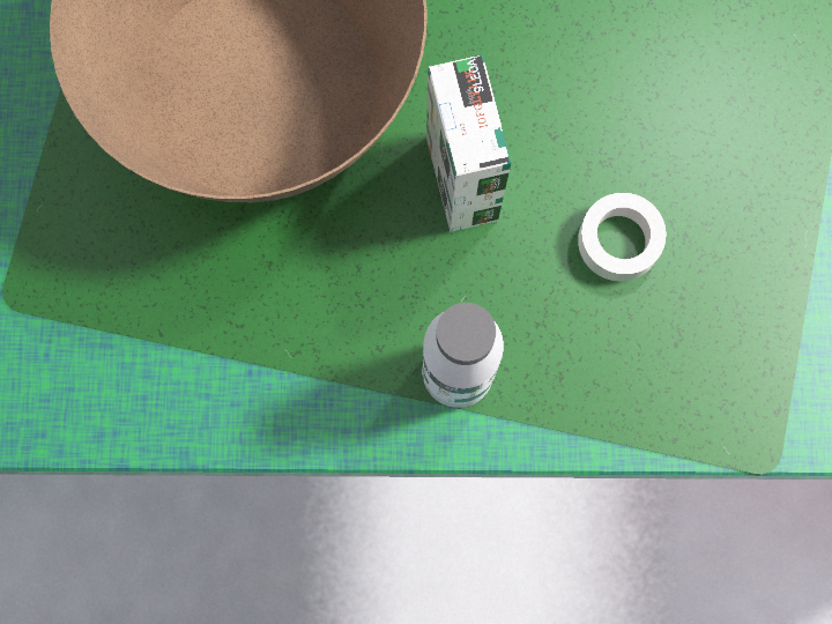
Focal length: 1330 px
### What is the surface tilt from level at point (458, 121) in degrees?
0

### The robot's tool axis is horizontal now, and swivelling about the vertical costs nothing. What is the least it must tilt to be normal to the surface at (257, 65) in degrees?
90

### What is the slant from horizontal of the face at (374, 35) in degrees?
71

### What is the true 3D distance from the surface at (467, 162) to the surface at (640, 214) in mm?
144

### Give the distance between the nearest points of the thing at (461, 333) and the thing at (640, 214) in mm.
81

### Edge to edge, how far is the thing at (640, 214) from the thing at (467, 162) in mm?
50

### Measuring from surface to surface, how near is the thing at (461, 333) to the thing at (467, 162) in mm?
65

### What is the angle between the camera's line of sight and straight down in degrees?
12

